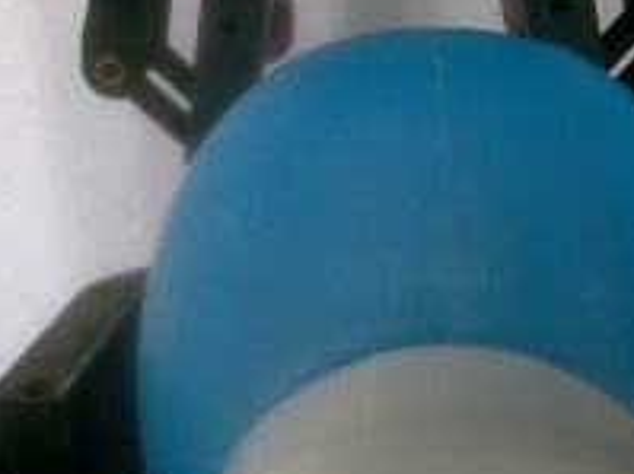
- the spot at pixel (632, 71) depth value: 12.0 cm
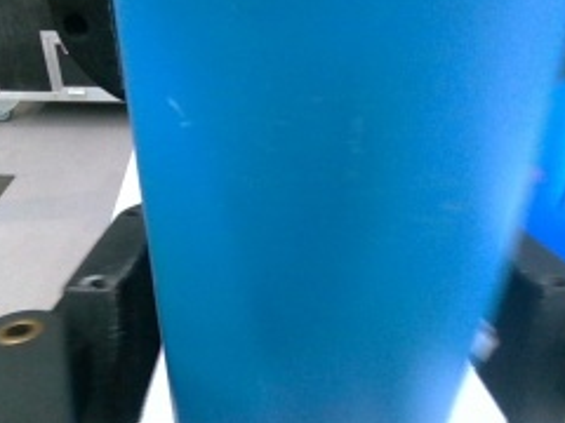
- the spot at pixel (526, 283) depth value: 7.6 cm
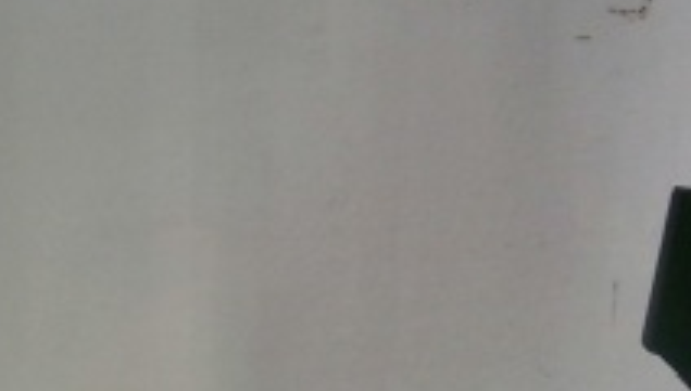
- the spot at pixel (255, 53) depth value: 22.4 cm
